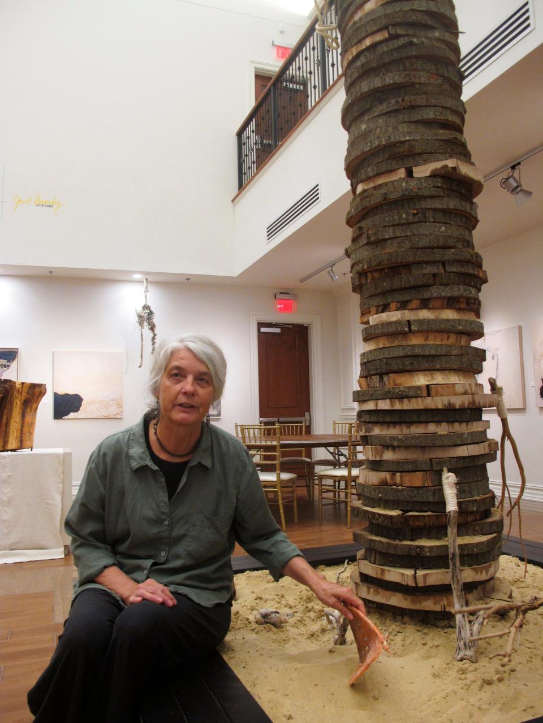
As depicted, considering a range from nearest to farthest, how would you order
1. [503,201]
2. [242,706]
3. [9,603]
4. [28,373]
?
[242,706] < [9,603] < [503,201] < [28,373]

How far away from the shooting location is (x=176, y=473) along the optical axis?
1.68 m

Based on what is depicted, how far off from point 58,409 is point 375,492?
6.62 m

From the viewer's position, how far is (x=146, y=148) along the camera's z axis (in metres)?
7.67

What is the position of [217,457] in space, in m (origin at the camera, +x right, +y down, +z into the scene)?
(-0.17, 0.30, 1.71)

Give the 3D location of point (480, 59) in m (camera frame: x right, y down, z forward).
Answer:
(1.33, -1.93, 3.51)

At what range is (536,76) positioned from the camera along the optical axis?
11.1 feet

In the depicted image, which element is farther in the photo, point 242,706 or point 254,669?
point 254,669

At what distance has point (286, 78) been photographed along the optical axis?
683 cm

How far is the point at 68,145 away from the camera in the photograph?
7328 millimetres

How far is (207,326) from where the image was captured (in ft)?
27.6

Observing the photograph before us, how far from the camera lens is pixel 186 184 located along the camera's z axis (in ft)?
25.6

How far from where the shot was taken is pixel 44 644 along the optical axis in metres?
2.45

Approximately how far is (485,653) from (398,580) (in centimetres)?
30

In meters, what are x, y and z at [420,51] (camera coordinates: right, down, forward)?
(0.49, -1.02, 1.81)

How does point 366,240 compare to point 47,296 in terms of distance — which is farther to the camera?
point 47,296

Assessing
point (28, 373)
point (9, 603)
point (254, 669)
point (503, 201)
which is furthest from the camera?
point (28, 373)

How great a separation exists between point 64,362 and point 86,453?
4.27 ft

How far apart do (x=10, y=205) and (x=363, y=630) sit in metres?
7.14

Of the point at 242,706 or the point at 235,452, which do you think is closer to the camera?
the point at 242,706

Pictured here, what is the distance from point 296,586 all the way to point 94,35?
26.4ft

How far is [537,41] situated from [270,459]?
6.50 m

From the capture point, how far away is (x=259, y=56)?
8.66 meters
